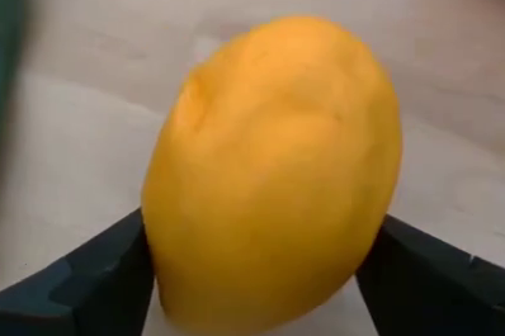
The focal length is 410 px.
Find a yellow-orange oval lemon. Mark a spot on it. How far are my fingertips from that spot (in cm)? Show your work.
Where the fingertips would meet: at (249, 220), depth ≈ 10.9 cm
Yellow-orange oval lemon: at (273, 174), depth ≈ 7.5 cm
Forward = object depth - fingertip depth = 7.5 - 10.9 = -3.4 cm
Right of the fingertips ≈ 0.1 cm
Down from the fingertips ≈ -1.4 cm
Straight-line distance = √(forward² + right² + down²) = √((-3.4)² + 0.1² + (-1.4)²) = 3.7 cm
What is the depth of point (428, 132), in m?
0.134
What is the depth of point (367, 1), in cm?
15.6
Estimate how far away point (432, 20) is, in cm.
15.2
